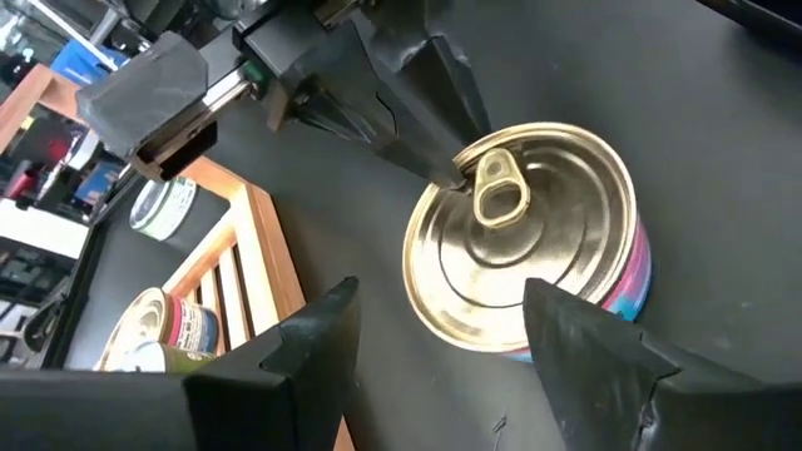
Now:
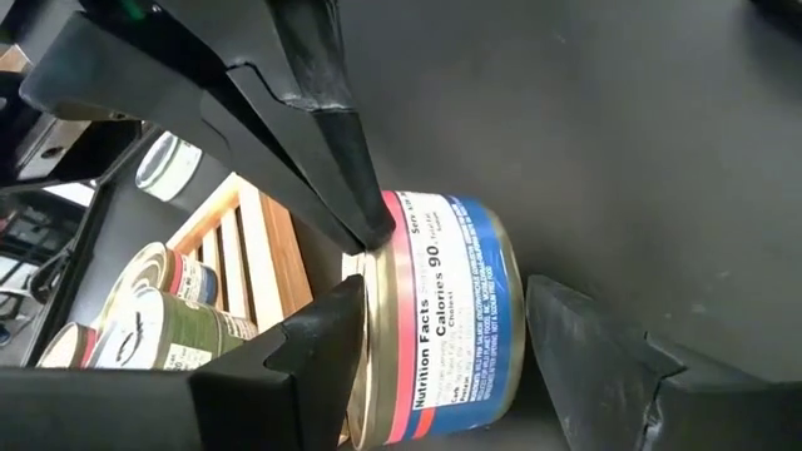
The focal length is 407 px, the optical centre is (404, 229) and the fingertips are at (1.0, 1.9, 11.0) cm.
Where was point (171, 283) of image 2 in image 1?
[170, 330]
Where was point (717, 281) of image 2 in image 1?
[740, 313]
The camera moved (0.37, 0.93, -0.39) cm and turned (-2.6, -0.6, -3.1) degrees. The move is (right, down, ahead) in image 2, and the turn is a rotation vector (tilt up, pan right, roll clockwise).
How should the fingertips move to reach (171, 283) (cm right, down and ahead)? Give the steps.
Same point in image 1: (170, 330)
Lens distortion: small
With the camera's turn undone = (170, 330) rotated by (2.6, 0.6, 3.1) degrees = (173, 298)
Disparity in y = 298 − 283 = 15 px
Pixels from centre = 298 − 229 = 69 px
Depth = (focal length × move down − pixels from centre × move ahead) ÷ disparity = (407 × 0.93 − 69 × (-0.39)) ÷ 15 = (378.51 − (-26.91)) ÷ 15 = 405.42 ÷ 15 = 27.0 cm
Right of the camera ≈ -15.6 cm
Down from the camera ≈ 3.7 cm
Offset = (right, down, depth) − fingertips = (-15.6, 3.7, 27.0) − (1.0, 1.9, 11.0) = (-16.6, 1.8, 16.0) cm
If I closed now, would that point be between the fingertips? no
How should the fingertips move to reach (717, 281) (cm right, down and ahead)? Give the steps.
Same point in image 1: (740, 313)
Lens distortion: small
With the camera's turn undone = (740, 313) rotated by (2.6, 0.6, 3.1) degrees = (739, 313)
Disparity in y = 313 − 281 = 32 px
Pixels from centre = 313 − 229 = 84 px
Depth = (focal length × move down − pixels from centre × move ahead) ÷ disparity = (407 × 0.93 − 84 × (-0.39)) ÷ 32 = (378.51 − (-32.76)) ÷ 32 = 411.27 ÷ 32 = 12.9 cm
Right of the camera = (x − centre x) × depth ÷ focal length = (717 − 404) × 12.9 ÷ 407 = 9.9 cm
Down from the camera = (y − centre y) × depth ÷ focal length = (281 − 229) × 12.9 ÷ 407 = 1.6 cm
Offset = (right, down, depth) − fingertips = (9.9, 1.6, 12.9) − (1.0, 1.9, 11.0) = (8.9, -0.3, 1.9) cm
If I closed now, would that point be between the fingertips? no
